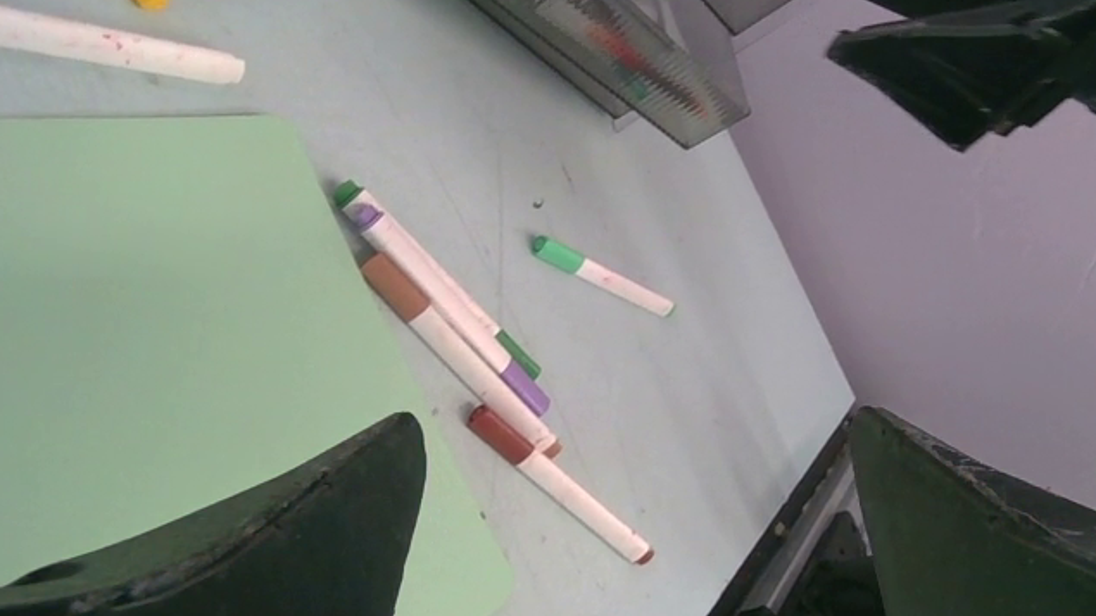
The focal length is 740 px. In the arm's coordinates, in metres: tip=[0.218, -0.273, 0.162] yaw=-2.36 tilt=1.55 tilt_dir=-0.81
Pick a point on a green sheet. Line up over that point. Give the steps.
Green sheet: at (152, 351)
Going straight down, the gripper lands at: (243, 589)
Offset right in the image ≈ -0.052 m
Offset up in the image ≈ 0.060 m
Image right, in the arm's axes = (cos(yaw), sin(yaw)) = (cos(-2.36), sin(-2.36)) = (-0.710, -0.704)
Image up, in the arm's axes = (-sin(yaw), cos(yaw)) = (0.704, -0.710)
Move = offset right * image right + offset up * image up = -0.052 * (-0.710, -0.704) + 0.060 * (0.704, -0.710) = (0.079, -0.006) m
Goal = tip + move = (0.218, -0.273) + (0.079, -0.006) = (0.297, -0.279) m
Distance to move = sqrt(0.079^2 + (-0.006)^2) = 0.079 m
Lined up before the move (within 0.02 m)? 0.079 >= 0.02, so no
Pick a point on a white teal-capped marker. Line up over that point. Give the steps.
White teal-capped marker: at (549, 251)
Going straight down, the gripper lands at: (243, 589)
Offset right in the image ≈ 0.099 m
Offset up in the image ≈ 0.212 m
Image right, in the arm's axes = (cos(yaw), sin(yaw)) = (cos(-2.36), sin(-2.36)) = (-0.710, -0.704)
Image up, in the arm's axes = (-sin(yaw), cos(yaw)) = (0.704, -0.710)
Move = offset right * image right + offset up * image up = 0.099 * (-0.710, -0.704) + 0.212 * (0.704, -0.710) = (0.079, -0.220) m
Goal = tip + move = (0.218, -0.273) + (0.079, -0.220) = (0.297, -0.493) m
Distance to move = sqrt(0.079^2 + (-0.220)^2) = 0.234 m
Lined up before the move (within 0.02 m)? 0.234 >= 0.02, so no
